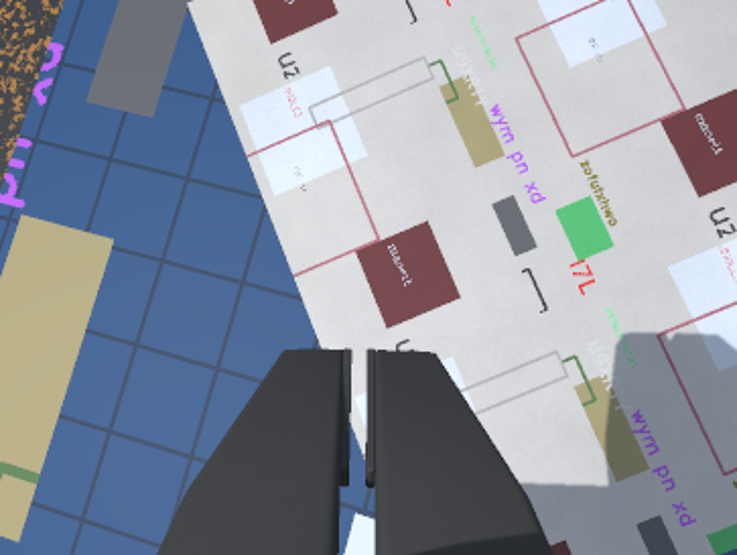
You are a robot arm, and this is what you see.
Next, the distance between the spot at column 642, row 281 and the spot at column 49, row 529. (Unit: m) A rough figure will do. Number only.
0.19

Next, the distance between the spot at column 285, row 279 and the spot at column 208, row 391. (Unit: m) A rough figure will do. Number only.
0.04

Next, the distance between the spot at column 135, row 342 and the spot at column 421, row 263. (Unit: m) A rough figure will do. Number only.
0.09

